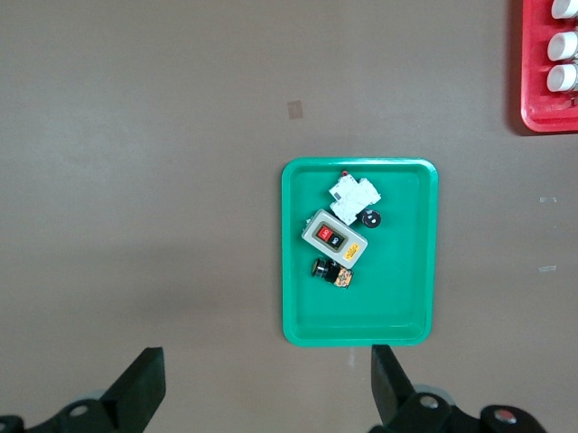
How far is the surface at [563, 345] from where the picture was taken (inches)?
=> 25.4 inches or so.
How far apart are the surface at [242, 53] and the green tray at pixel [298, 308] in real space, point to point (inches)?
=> Approximately 17.7 inches.
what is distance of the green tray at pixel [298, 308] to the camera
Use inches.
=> Maybe 24.9 inches.
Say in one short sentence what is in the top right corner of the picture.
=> It is part of a red tray holding containers with white caps.
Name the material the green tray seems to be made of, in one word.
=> Plastic
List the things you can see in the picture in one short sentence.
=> There are two trays, some small electrical-looking parts, several white-capped containers and two black gripper fingers on a grey-brown surface.
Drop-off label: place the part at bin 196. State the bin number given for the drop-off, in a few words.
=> Bin 196
